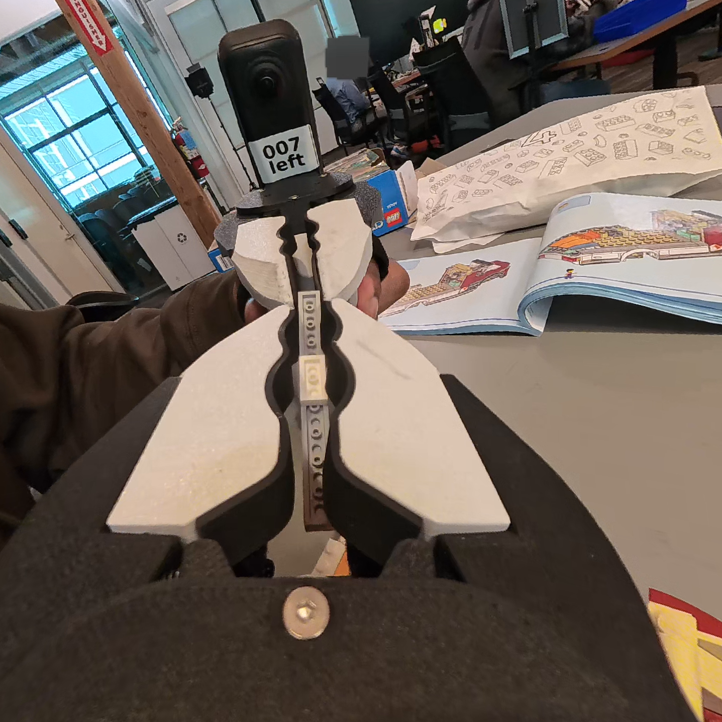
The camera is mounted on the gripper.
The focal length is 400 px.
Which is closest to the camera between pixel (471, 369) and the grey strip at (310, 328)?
The grey strip at (310, 328)

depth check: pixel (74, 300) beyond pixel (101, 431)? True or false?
True

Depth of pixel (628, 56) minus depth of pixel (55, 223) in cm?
Approx. 62.7 centimetres

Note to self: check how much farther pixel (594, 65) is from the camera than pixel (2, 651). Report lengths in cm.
Approx. 287.6 centimetres

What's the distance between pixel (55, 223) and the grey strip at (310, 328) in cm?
Approx. 432.9 centimetres

